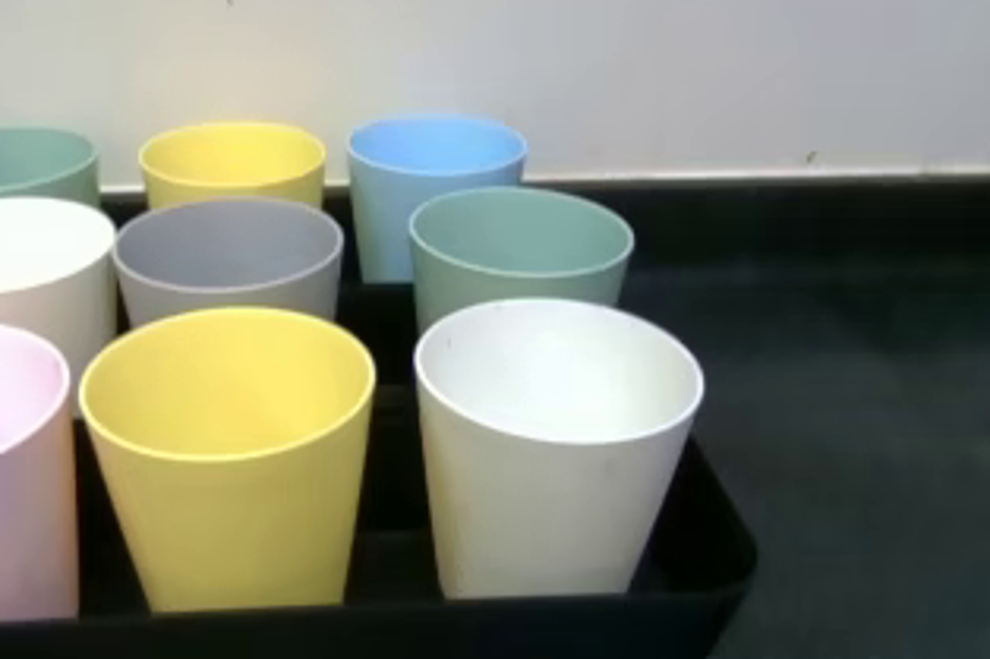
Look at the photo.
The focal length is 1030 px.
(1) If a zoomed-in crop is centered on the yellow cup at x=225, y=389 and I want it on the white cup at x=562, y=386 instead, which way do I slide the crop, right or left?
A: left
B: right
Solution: B
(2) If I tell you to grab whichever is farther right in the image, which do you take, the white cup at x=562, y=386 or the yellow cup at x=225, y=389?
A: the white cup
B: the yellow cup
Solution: A
